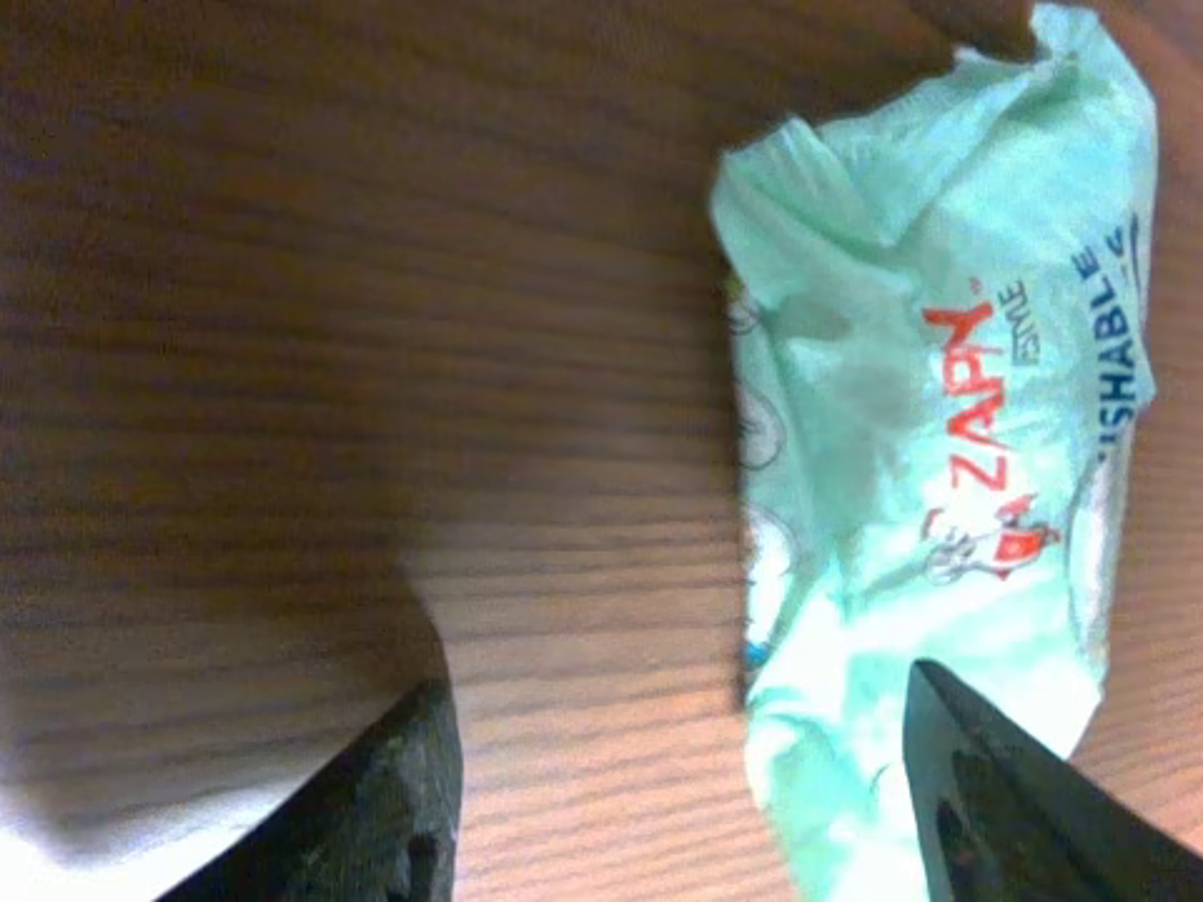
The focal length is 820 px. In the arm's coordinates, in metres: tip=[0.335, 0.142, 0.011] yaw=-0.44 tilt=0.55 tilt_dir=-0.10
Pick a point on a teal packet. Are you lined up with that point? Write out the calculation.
Teal packet: pixel (933, 229)
Spot straight below the gripper: (593, 674)
Offset right in the image ~ 0.043 m
Offset up in the image ~ 0.058 m
Image right, in the arm's axes = (cos(yaw), sin(yaw)) = (cos(-0.44), sin(-0.44)) = (0.905, -0.426)
Image up, in the arm's axes = (-sin(yaw), cos(yaw)) = (0.426, 0.905)
Move = offset right * image right + offset up * image up = 0.043 * (0.905, -0.426) + 0.058 * (0.426, 0.905) = (0.064, 0.034) m
New position = tip + move = (0.335, 0.142) + (0.064, 0.034) = (0.399, 0.176) m
Length of the move = sqrt(0.064**2 + 0.034**2) = 0.072 m
Lined up (within 0.02 m)? 0.072 >= 0.02, so no
